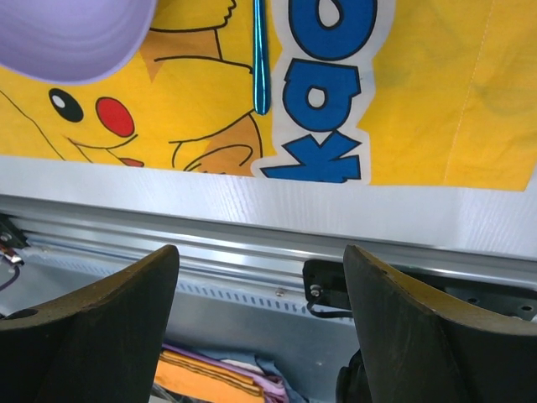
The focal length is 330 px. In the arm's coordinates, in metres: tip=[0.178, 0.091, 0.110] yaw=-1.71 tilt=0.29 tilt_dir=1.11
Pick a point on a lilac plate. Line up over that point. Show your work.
Lilac plate: pixel (54, 41)
Going straight down, the gripper lands at: (302, 133)
Gap right in the picture ≈ -0.164 m
Gap up in the picture ≈ 0.045 m
Picture right, in the arm's axes = (cos(yaw), sin(yaw)) = (cos(-1.71), sin(-1.71)) = (-0.139, -0.990)
Picture up, in the arm's axes = (-sin(yaw), cos(yaw)) = (0.990, -0.139)
Move = gap right * picture right + gap up * picture up = -0.164 * (-0.139, -0.990) + 0.045 * (0.990, -0.139) = (0.067, 0.156) m
New position = tip + move = (0.178, 0.091) + (0.067, 0.156) = (0.245, 0.247) m
Distance to move = sqrt(0.067^2 + 0.156^2) = 0.170 m
Lined up before the move (within 0.02 m)? 0.170 >= 0.02, so no
